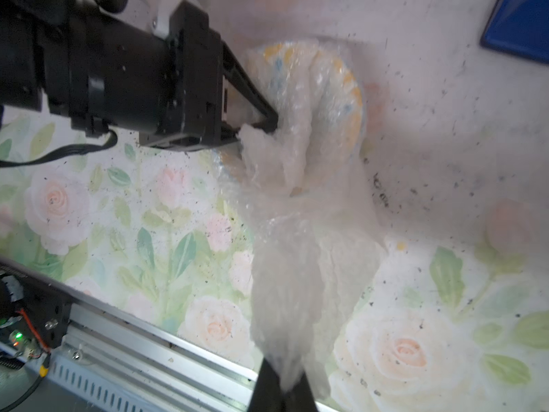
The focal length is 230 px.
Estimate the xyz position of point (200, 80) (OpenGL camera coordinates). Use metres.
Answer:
(-0.044, 0.070, -0.142)

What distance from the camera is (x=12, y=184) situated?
33.2cm

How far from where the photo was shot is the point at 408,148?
21.2 centimetres

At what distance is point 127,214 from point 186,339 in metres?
0.156

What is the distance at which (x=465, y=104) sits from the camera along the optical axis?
20.5 cm

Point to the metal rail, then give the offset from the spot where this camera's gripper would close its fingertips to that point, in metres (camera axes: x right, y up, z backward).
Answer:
[157, 356], offset (-0.147, -0.119, -0.190)

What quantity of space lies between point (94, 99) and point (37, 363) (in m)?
0.396

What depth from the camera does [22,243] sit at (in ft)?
1.088

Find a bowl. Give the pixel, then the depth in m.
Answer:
(347, 93), 0.184 m

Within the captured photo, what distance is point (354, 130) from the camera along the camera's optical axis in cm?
18.2

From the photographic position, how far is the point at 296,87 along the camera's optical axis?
0.616 feet

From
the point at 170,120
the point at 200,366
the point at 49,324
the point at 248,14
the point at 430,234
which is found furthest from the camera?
the point at 49,324

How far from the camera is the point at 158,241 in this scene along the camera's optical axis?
0.276 meters

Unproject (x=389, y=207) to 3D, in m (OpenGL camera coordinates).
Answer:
(0.110, -0.002, -0.214)

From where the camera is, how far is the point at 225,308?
0.844 feet

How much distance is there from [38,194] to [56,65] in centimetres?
29.4

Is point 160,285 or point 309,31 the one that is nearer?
point 309,31

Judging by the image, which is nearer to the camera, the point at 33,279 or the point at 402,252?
the point at 402,252

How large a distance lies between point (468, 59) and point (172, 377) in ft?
1.457
